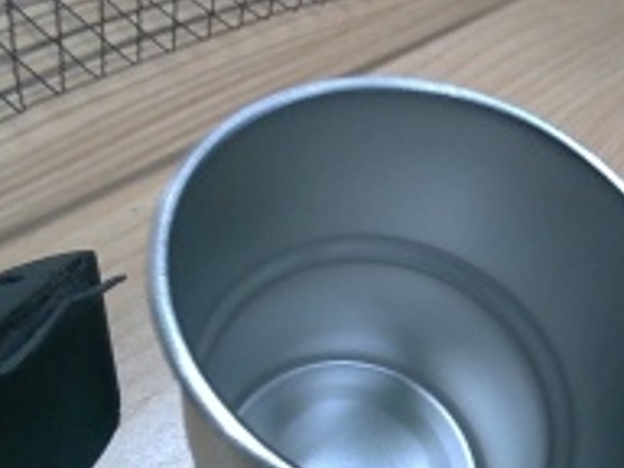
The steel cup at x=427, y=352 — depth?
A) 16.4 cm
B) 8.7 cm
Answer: A) 16.4 cm
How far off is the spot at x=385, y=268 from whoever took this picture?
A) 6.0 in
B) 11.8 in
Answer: A) 6.0 in
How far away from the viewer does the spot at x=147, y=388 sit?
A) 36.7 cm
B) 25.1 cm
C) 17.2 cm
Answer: C) 17.2 cm
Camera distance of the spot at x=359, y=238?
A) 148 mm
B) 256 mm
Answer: A) 148 mm
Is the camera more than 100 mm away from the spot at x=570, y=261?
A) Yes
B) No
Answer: A) Yes
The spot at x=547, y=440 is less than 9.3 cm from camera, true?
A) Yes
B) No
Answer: B) No
